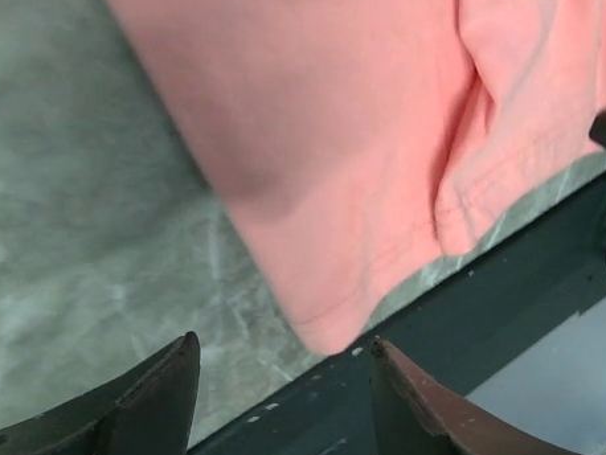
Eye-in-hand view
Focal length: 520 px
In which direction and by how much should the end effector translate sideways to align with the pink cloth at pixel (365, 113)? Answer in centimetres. I'd say 2.8 cm to the right.
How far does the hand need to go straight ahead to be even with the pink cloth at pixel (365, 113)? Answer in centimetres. Something like 9.3 cm.
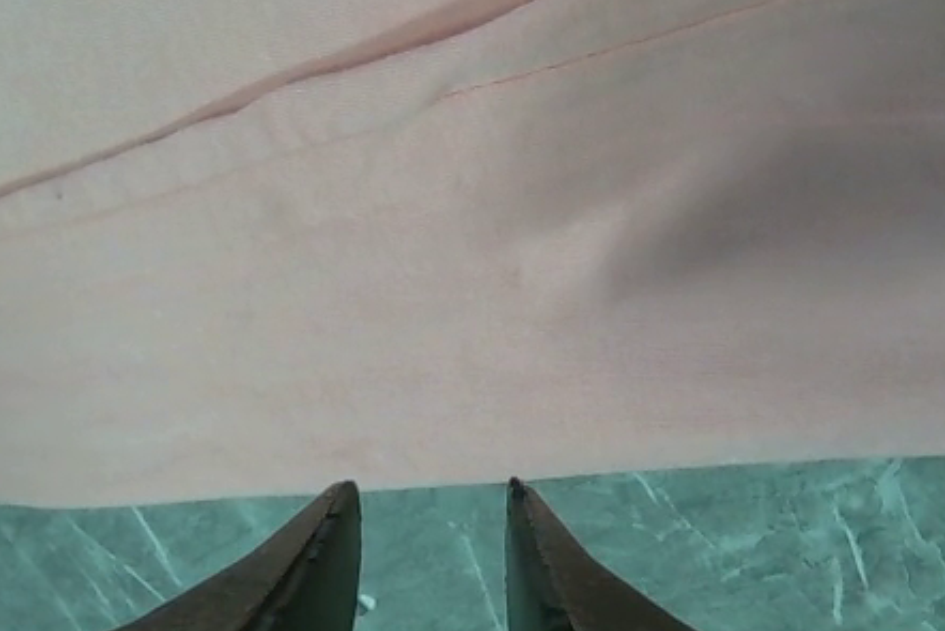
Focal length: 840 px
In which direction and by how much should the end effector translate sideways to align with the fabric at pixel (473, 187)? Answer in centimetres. I'd say 0.8 cm to the right.
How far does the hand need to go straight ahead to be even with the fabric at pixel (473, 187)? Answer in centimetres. Something like 6.4 cm.
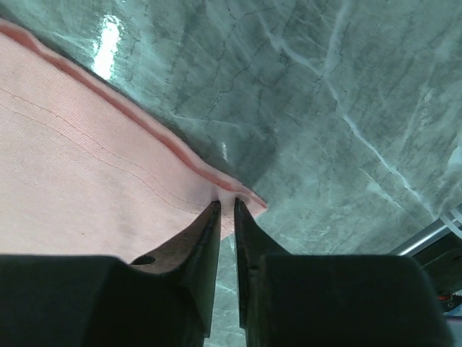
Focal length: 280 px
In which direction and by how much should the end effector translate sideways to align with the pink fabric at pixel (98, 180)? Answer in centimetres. I'd say 5.9 cm to the left.
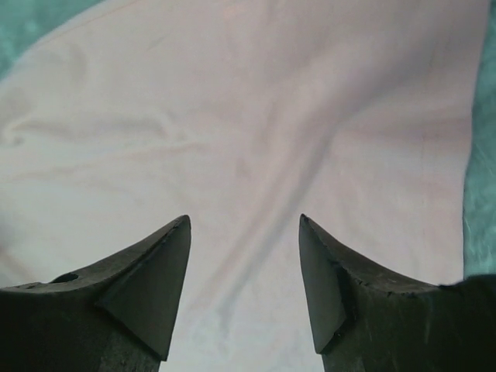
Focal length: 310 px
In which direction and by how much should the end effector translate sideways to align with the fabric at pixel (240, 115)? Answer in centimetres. I'd say 0.5 cm to the left.
